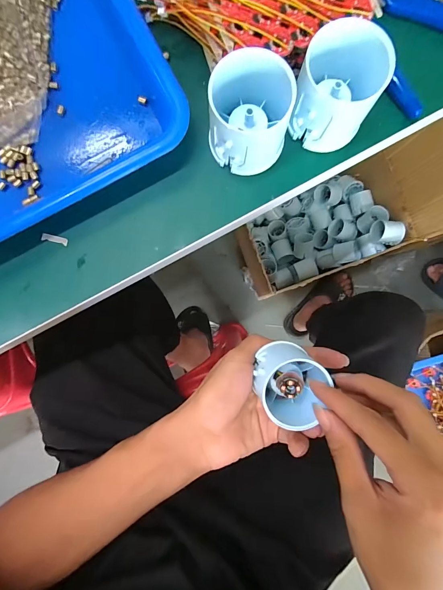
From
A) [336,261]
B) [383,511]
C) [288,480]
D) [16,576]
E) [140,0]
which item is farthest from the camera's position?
[336,261]

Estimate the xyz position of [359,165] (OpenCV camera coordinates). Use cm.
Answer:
(36.0, -33.7, 78.4)

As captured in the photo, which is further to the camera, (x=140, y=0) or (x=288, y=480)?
(x=288, y=480)

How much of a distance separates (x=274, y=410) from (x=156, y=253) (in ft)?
0.518

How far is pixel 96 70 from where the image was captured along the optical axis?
0.228 m

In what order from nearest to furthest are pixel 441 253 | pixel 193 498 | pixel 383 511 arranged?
pixel 383 511, pixel 193 498, pixel 441 253

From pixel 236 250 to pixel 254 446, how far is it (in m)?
0.746

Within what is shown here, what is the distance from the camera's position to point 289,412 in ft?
0.805

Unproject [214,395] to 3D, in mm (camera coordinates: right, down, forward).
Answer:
(-5, 75, 224)

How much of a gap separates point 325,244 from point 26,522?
790 millimetres

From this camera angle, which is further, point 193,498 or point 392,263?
point 392,263

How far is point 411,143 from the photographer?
0.628 meters

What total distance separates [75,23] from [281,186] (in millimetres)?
198

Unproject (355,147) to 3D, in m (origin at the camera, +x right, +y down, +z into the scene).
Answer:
(0.100, -0.109, 0.224)

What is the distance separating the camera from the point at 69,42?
0.227m

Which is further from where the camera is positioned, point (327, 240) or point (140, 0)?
point (327, 240)

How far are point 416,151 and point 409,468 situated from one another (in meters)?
0.670

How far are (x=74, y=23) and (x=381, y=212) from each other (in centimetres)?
70.1

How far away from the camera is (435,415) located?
22.44 inches

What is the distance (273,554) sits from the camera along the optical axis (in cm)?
32.3

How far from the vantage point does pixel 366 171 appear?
76.5 centimetres

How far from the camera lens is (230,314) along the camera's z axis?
0.957 meters

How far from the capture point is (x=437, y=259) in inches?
36.05
